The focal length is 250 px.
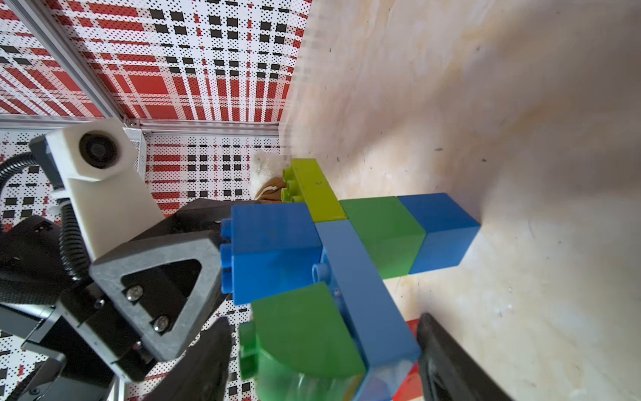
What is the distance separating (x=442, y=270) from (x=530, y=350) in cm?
5.8

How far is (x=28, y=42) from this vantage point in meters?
0.48

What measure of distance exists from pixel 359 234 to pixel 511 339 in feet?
0.31

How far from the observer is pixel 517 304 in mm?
130

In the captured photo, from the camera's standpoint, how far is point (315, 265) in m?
0.11

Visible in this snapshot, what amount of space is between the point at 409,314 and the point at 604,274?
0.442 feet

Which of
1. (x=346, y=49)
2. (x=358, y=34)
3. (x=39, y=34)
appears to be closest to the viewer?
(x=358, y=34)

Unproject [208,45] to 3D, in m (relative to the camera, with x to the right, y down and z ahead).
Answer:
(-0.254, -0.329, 0.559)

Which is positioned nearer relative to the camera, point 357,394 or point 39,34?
point 357,394

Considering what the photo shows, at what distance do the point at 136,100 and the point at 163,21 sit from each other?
0.28m

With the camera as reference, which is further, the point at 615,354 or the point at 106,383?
the point at 106,383

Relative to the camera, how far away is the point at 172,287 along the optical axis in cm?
15.0

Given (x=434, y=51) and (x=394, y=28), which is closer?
(x=434, y=51)

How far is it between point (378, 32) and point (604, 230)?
21.3 centimetres

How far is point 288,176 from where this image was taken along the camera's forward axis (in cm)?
16.2

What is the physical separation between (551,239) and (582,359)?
0.04 meters

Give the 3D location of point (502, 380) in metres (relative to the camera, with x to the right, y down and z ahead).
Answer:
(0.097, 0.090, 0.141)

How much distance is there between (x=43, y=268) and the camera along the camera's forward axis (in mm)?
180

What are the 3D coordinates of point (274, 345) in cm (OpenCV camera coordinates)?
(-1.4, 4.0, 7.8)

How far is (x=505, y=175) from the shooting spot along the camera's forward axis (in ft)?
0.43

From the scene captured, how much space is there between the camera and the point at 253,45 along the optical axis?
57.9 centimetres

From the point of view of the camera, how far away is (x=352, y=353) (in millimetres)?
79

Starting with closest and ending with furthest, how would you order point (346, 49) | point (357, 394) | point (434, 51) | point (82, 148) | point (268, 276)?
1. point (357, 394)
2. point (268, 276)
3. point (82, 148)
4. point (434, 51)
5. point (346, 49)
